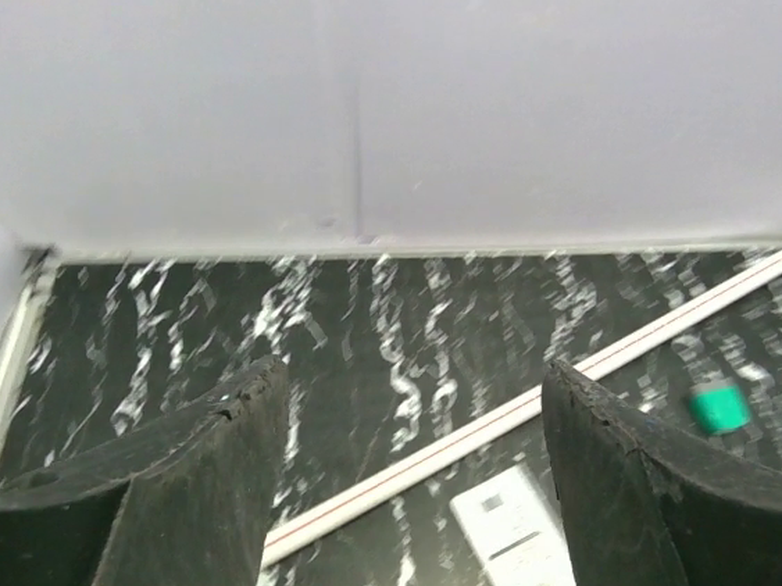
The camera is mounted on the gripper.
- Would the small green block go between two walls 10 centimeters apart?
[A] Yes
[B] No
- A
